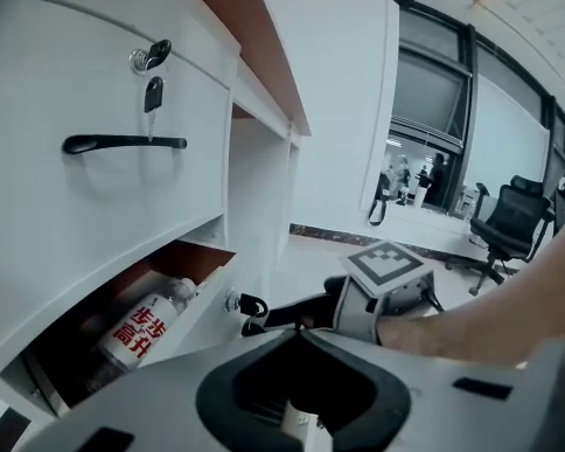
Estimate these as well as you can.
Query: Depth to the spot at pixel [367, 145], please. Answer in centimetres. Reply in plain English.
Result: Looking through the camera, the spot at pixel [367, 145] is about 116.9 centimetres away.
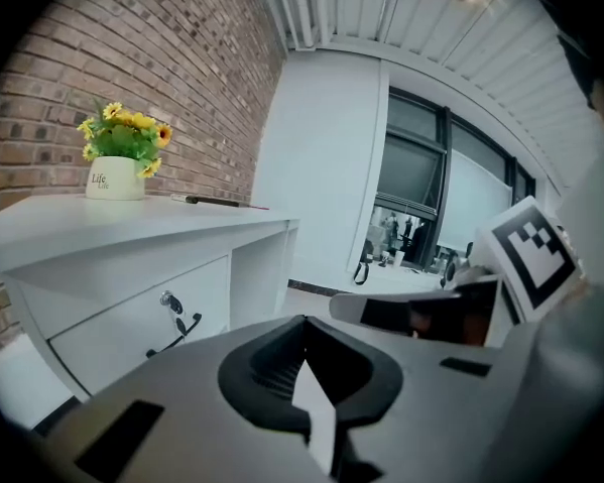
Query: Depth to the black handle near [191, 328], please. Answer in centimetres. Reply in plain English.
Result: Looking through the camera, the black handle near [191, 328] is about 19.4 centimetres away.
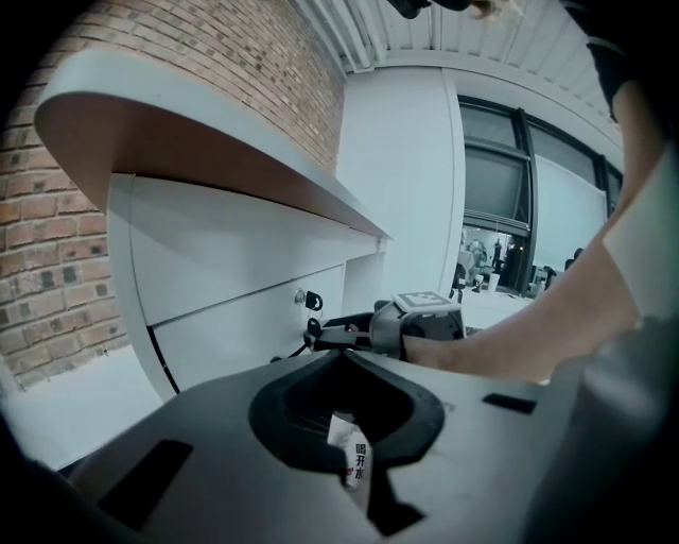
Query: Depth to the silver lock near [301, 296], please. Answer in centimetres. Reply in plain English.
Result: Looking through the camera, the silver lock near [301, 296] is about 19.9 centimetres away.
